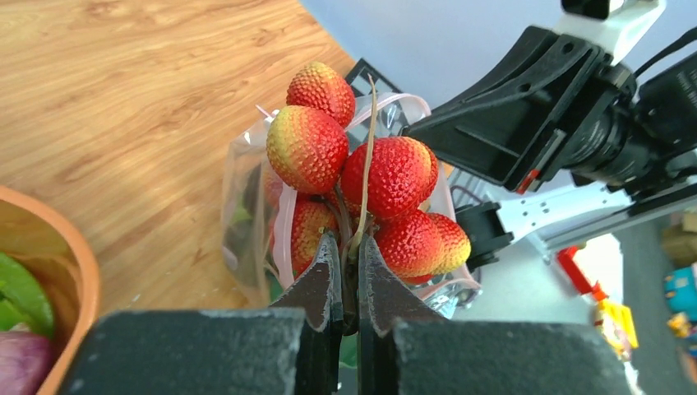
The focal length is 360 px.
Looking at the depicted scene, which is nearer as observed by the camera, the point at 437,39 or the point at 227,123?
the point at 227,123

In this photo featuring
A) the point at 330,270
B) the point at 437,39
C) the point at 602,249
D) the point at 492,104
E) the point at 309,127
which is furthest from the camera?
the point at 602,249

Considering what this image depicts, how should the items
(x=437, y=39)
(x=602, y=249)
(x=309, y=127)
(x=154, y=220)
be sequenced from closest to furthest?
(x=309, y=127) < (x=154, y=220) < (x=437, y=39) < (x=602, y=249)

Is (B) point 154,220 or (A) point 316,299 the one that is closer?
(A) point 316,299

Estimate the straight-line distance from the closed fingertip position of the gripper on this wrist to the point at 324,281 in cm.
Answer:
5.6

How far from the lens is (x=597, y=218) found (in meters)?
0.731

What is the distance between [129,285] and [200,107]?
0.260 m

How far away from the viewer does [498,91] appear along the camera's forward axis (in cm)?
22.5

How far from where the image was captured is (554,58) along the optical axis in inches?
8.43

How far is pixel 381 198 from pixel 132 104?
17.45 inches

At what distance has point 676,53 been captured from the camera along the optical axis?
25.1 cm

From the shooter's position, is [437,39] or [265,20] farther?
[437,39]

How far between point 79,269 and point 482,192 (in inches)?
27.34

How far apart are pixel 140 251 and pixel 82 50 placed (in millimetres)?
278

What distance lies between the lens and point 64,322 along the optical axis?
0.947ft

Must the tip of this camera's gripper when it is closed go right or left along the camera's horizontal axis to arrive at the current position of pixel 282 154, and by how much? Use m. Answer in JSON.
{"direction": "left", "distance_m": 0.029}

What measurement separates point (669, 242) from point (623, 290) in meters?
1.281

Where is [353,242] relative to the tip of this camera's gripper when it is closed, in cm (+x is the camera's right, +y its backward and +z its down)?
(0.1, 1.7, -0.2)

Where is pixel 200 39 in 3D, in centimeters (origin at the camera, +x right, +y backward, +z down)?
(-24.3, -55.6, -25.5)

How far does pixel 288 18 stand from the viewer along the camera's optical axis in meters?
0.689

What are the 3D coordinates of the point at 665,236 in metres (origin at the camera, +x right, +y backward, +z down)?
(3.082, -3.484, 0.356)

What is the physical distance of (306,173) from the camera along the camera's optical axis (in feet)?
0.492

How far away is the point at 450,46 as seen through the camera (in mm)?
697

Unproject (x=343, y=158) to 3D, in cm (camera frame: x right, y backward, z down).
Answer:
(-0.5, -15.7, -1.9)

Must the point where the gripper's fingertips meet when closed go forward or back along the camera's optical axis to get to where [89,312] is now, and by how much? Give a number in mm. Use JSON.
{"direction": "forward", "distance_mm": 58}

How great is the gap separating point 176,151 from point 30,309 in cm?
23.9

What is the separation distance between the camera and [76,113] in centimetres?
41.2
